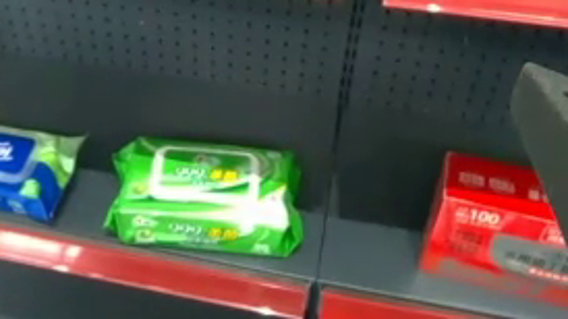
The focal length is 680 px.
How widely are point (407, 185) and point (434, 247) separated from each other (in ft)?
0.310

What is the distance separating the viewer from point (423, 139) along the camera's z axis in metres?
0.781

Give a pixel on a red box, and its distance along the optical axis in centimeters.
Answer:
(502, 224), 68.9 centimeters

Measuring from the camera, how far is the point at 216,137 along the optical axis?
80.8 centimetres

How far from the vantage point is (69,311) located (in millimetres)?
1019

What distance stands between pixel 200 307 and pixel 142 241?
349mm

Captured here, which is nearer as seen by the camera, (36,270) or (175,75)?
(175,75)

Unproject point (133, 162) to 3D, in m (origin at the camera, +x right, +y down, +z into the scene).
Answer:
(-0.162, 0.004, 0.727)

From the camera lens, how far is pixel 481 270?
2.418 ft

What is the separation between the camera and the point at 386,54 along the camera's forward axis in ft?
2.358

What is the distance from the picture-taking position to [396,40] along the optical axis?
0.706 m

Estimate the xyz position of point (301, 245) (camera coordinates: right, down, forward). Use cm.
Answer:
(1.6, 9.3, 75.6)

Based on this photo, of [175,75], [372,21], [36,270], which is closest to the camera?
[372,21]

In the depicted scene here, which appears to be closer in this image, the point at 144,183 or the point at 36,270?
the point at 144,183

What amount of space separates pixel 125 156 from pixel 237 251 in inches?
6.41

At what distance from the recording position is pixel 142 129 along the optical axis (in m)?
0.813

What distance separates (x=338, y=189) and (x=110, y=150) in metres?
0.281

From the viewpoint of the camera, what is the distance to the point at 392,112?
0.765 m
